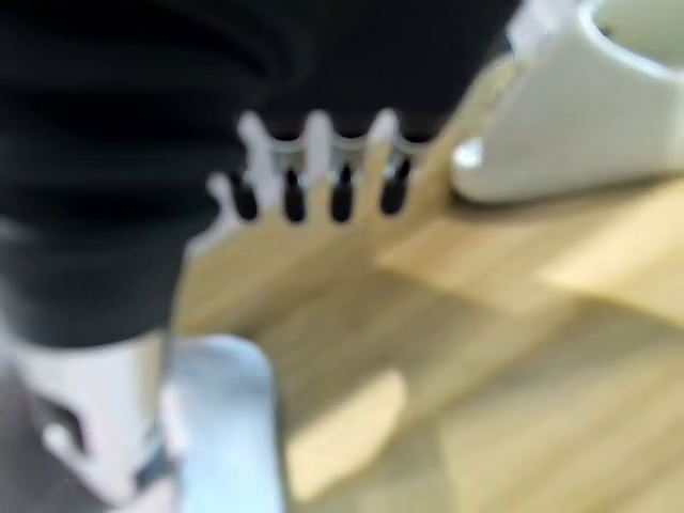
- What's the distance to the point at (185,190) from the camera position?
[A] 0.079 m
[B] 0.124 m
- A
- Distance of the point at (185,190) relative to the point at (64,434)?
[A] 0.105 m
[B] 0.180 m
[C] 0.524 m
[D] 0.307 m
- A
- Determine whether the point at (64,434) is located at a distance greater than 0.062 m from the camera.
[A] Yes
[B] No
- A
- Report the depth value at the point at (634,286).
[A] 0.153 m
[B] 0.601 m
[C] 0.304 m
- A
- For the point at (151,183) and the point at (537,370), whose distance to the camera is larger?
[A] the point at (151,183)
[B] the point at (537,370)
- B
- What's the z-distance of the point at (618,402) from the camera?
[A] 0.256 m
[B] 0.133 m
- B
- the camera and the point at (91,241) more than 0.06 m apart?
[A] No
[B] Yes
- B
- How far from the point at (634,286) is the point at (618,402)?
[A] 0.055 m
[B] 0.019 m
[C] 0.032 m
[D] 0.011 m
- A
